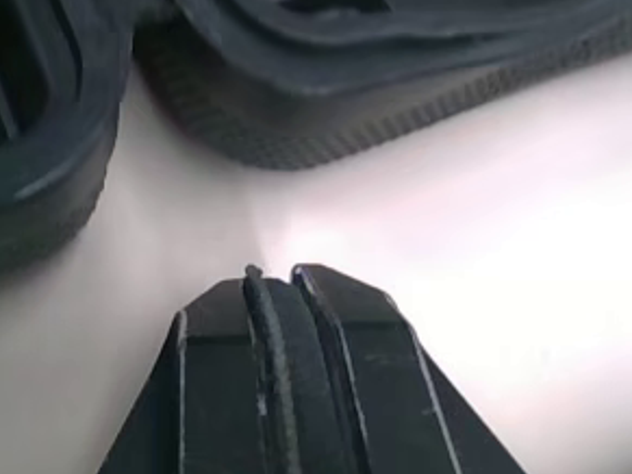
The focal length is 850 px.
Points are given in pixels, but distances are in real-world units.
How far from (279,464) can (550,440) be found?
5.9 centimetres

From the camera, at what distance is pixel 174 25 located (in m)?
0.089

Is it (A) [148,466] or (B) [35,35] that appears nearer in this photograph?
(A) [148,466]

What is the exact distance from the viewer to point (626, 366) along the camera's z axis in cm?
11.8

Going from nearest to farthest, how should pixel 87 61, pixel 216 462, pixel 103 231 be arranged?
pixel 216 462
pixel 87 61
pixel 103 231

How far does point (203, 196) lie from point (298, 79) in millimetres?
27

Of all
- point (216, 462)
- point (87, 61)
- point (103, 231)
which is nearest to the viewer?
point (216, 462)

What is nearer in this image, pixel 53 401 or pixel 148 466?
pixel 148 466

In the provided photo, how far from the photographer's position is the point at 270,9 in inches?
3.58

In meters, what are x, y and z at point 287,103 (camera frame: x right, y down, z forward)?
(-0.003, -0.014, 0.090)

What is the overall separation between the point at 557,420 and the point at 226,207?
5.0 centimetres

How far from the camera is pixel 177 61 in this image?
0.303 feet

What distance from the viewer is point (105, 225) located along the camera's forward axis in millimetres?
105

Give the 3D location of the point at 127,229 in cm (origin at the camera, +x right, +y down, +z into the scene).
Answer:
(-2.4, -0.1, 10.6)

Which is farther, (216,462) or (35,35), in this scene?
(35,35)

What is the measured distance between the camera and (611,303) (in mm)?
120

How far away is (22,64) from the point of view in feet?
0.292

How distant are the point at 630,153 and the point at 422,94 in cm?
4.4

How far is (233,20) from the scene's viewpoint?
0.090 m

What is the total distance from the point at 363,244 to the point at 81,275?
0.037 meters

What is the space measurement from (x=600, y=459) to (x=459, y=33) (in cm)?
5.8

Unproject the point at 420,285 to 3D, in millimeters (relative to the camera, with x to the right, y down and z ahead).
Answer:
(13, 6, 114)

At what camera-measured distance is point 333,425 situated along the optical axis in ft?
0.219
